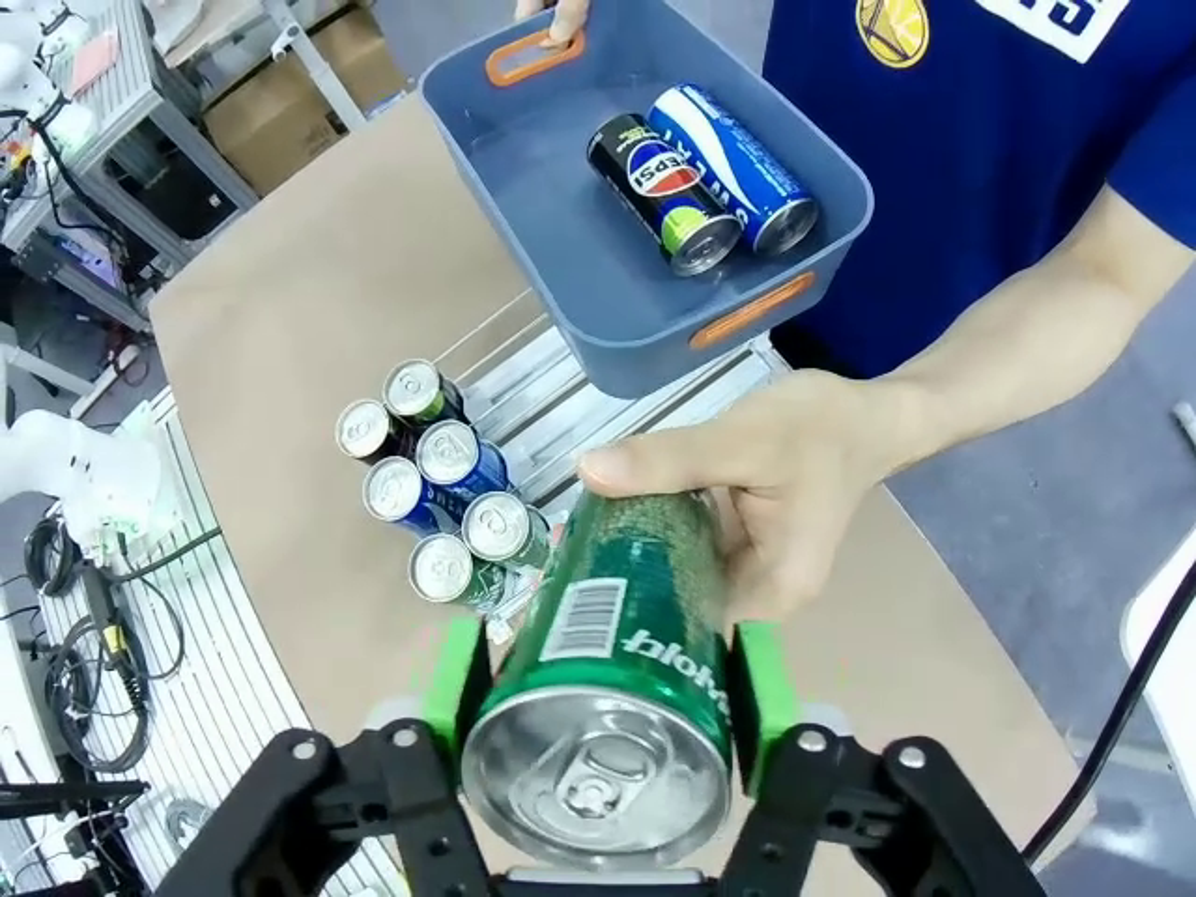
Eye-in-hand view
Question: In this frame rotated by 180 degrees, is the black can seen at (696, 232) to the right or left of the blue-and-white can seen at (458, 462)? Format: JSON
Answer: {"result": "left"}

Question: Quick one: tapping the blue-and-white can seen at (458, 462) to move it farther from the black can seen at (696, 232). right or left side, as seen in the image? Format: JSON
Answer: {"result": "right"}

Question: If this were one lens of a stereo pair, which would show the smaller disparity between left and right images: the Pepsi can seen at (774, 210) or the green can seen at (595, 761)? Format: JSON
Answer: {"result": "the Pepsi can"}

